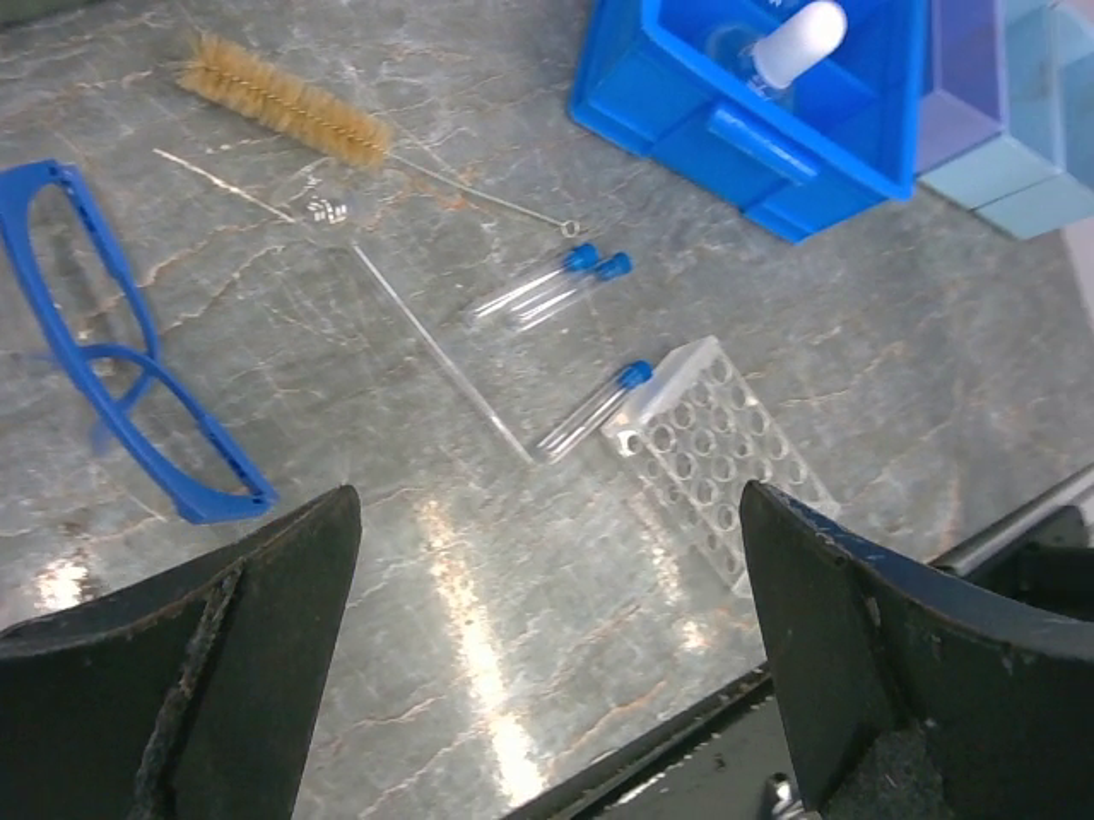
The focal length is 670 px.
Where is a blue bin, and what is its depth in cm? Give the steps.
Location: (807, 166)
Endpoints: (576, 121), (917, 121)
Span in the image = 917 − 576 = 341 px
Actual span ≈ 20.9 cm
Distance = focal length × actual span / span in the image = 670 × 20.9 / 341 = 41.1 cm
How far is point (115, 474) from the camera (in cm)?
26.3
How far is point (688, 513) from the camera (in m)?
0.39
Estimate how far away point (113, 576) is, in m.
0.26
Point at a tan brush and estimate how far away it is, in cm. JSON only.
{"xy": [223, 72], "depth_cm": 28.4}
